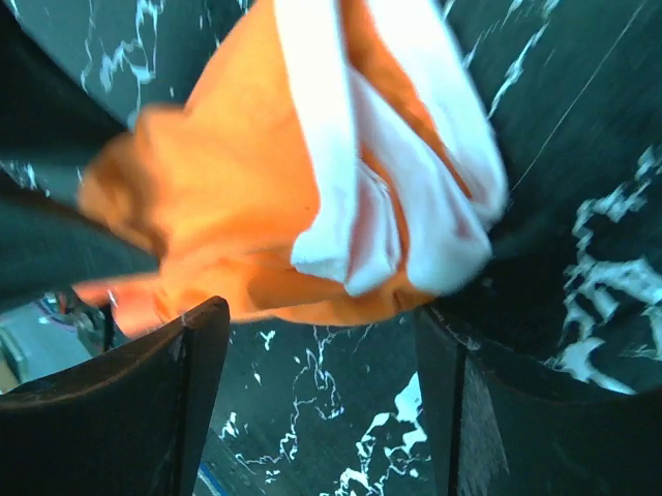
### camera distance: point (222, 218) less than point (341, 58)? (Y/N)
N

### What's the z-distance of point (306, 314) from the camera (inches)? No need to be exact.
6

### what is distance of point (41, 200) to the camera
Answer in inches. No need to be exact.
6

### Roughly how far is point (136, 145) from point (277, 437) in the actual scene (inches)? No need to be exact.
7

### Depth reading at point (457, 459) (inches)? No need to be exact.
4

